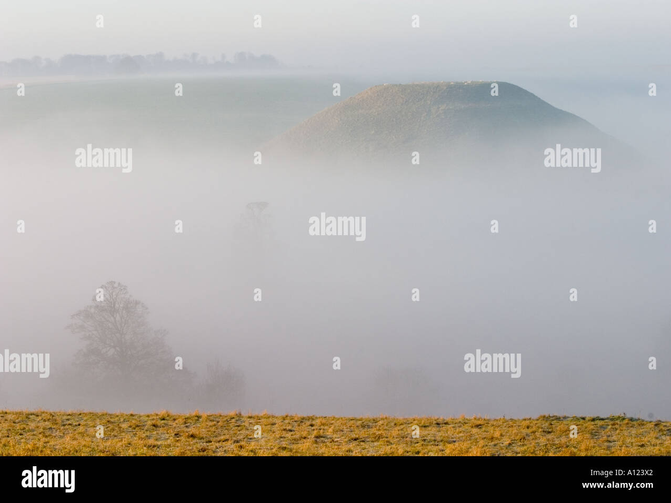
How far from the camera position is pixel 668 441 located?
2815cm

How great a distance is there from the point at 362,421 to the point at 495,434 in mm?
5825

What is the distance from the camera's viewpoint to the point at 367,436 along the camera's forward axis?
27998 mm

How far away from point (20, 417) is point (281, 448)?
12.1 metres

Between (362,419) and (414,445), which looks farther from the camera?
(362,419)

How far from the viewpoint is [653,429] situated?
30.5m

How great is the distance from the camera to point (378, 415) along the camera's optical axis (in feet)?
109

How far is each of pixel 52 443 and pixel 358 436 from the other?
11407mm

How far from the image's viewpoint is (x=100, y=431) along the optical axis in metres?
27.9

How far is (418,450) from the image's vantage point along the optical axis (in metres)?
25.6

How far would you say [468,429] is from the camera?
29.8m

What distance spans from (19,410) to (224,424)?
9387mm

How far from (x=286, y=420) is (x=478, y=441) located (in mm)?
8650

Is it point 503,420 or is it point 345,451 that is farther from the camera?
point 503,420

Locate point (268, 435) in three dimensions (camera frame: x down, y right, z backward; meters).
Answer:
(7.28, -2.64, -28.04)

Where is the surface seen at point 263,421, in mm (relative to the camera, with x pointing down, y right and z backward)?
(7420, -3153, -30994)

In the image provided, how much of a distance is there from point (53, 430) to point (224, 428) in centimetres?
671

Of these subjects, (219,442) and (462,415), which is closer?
(219,442)

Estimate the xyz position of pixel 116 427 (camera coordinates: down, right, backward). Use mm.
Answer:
(7149, -8895, -28805)

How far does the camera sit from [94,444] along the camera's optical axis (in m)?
25.5
